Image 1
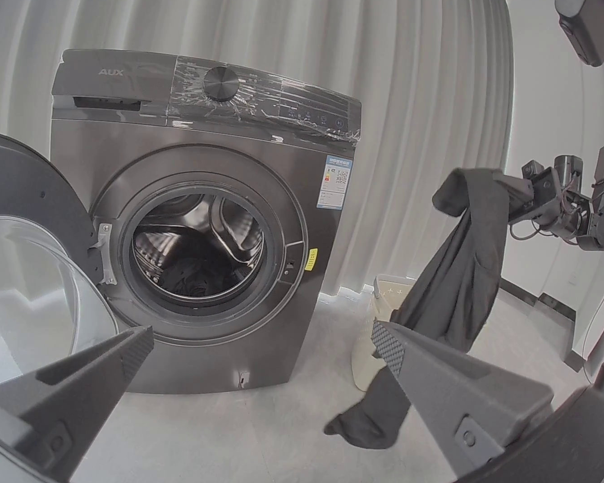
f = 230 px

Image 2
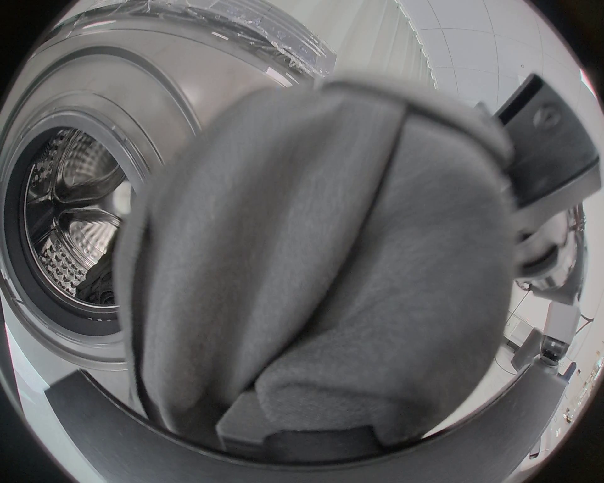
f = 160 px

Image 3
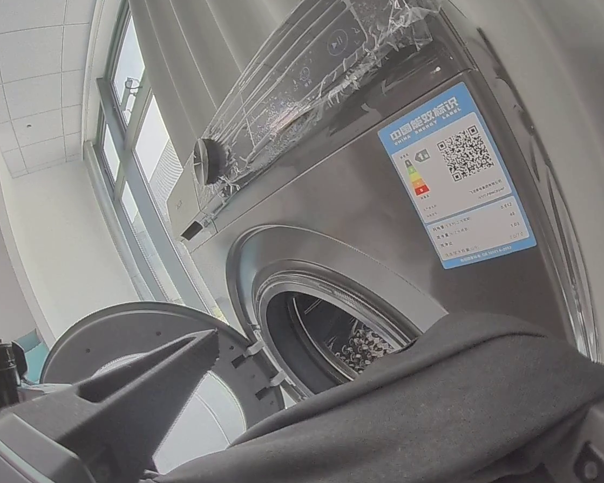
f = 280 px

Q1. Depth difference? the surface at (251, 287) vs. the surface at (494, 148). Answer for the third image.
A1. 12.5 inches

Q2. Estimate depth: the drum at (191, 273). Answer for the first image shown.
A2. 24.8 inches

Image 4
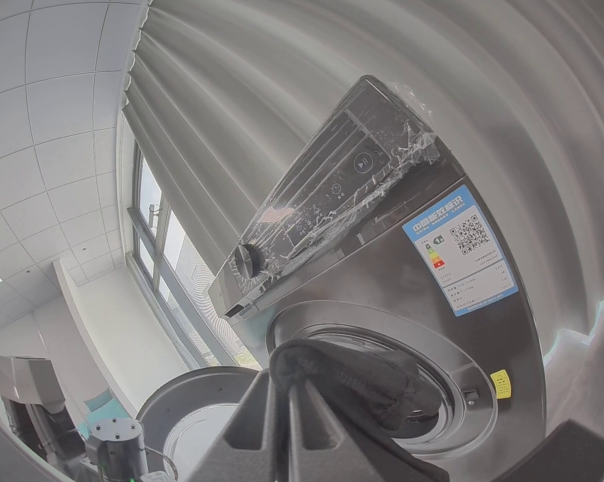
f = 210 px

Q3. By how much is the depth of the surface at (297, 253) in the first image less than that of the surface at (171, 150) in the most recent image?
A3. 22.9 inches

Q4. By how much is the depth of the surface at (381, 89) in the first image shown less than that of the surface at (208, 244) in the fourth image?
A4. 8.8 inches

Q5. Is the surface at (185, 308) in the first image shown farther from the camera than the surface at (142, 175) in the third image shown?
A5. No

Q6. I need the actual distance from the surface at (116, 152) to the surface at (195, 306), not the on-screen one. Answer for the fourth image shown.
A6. 83.7 inches

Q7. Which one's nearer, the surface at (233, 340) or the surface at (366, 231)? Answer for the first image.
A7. The surface at (233, 340)

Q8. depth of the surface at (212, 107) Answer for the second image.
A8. 4.8 inches

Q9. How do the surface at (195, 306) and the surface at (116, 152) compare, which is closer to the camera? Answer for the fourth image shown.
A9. The surface at (116, 152)

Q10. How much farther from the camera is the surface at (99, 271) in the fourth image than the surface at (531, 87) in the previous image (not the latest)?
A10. 91.8 inches

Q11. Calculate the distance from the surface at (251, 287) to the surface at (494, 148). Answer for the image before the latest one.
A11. 15.2 inches

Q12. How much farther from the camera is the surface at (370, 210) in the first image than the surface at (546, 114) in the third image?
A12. 33.5 inches

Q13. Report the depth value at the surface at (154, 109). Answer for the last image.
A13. 40.6 inches

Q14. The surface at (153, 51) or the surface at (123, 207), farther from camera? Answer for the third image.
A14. The surface at (123, 207)

